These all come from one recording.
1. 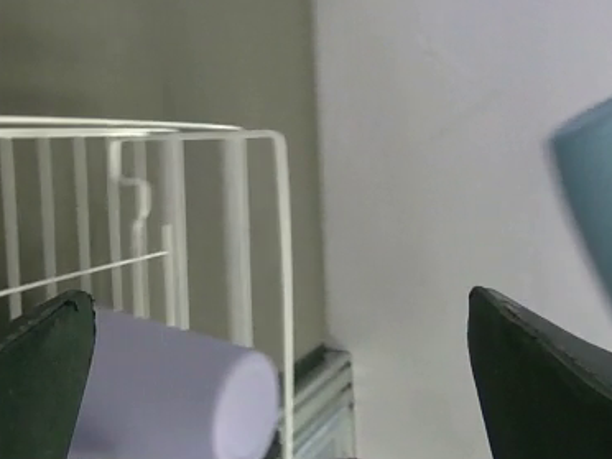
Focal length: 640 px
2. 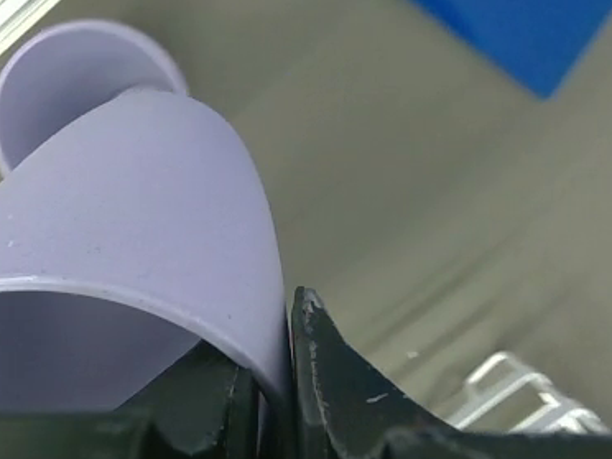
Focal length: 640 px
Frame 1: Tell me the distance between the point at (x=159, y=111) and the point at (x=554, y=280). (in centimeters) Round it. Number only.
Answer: 48
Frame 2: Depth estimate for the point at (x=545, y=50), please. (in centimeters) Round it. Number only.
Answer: 41
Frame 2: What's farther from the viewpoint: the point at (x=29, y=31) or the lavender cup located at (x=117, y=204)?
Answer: point at (x=29, y=31)
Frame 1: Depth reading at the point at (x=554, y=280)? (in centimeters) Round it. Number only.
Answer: 73
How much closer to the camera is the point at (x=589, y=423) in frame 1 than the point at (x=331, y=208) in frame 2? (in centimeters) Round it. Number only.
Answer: 32
